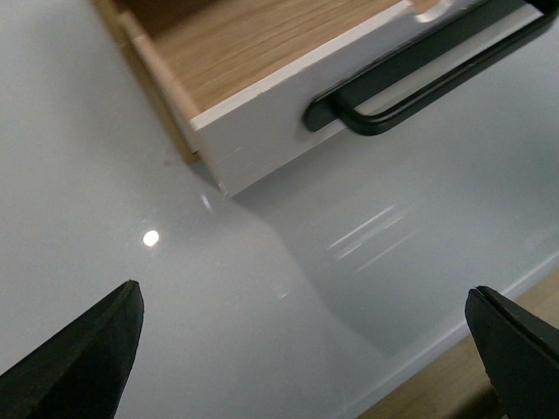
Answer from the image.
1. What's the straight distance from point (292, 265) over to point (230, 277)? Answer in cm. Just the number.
6
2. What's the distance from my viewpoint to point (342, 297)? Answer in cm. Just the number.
36
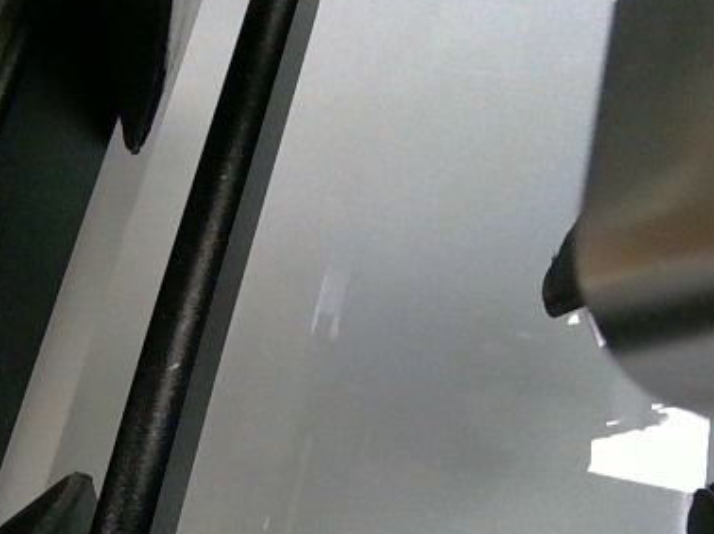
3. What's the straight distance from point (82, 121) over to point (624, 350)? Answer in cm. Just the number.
8
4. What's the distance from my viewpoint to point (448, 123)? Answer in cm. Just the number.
30
